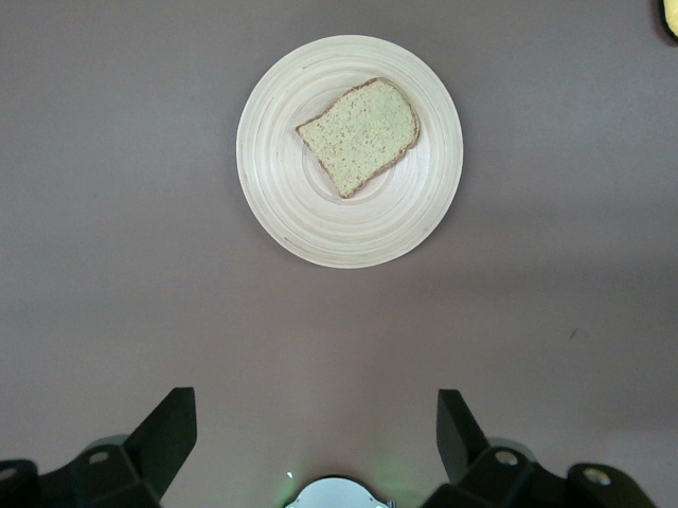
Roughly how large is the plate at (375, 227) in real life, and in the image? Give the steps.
Real span ≈ 30.4 cm
Edges: (349, 35), (349, 268)
Span in the image = 268 − 35 = 233 px
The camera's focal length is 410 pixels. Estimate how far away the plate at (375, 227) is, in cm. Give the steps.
Distance from the camera = focal length × real span / span in the image = 410 × 30.4 / 233 = 53.5 cm
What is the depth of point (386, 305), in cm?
63.1
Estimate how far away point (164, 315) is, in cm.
64.7
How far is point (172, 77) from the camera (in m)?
0.568
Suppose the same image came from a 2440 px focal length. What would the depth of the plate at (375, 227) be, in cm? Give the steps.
Distance from the camera = focal length × real span / span in the image = 2440 × 30.4 / 233 = 318.4 cm
